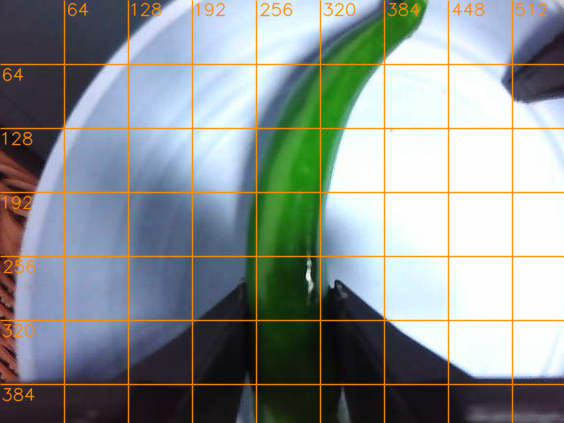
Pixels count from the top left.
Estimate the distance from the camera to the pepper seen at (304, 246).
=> 111 millimeters
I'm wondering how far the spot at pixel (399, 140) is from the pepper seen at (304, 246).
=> 76 millimeters
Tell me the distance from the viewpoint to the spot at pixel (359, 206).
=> 165 millimeters
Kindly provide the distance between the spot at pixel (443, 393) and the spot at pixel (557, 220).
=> 144 millimeters
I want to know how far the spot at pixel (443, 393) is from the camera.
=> 64 millimeters
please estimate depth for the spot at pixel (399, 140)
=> 166 millimeters
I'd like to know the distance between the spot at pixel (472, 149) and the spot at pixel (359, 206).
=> 50 millimeters
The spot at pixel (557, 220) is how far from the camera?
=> 175 millimeters
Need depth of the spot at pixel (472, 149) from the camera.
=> 169 millimeters
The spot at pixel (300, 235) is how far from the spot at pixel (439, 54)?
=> 95 millimeters
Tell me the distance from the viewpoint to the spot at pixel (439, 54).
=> 157 millimeters
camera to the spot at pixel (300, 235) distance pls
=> 111 millimeters
